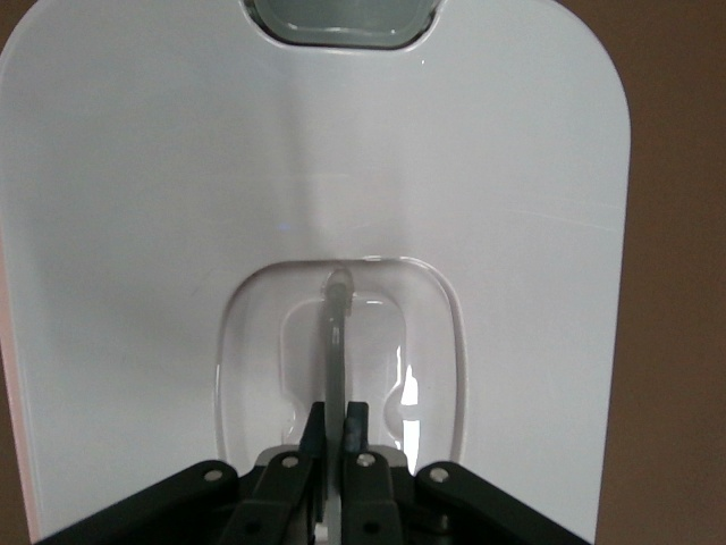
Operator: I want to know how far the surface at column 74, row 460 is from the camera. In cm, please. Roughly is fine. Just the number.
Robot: 17
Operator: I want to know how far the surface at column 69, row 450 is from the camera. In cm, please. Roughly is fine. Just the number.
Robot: 17
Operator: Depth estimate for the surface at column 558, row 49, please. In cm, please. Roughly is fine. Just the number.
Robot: 17
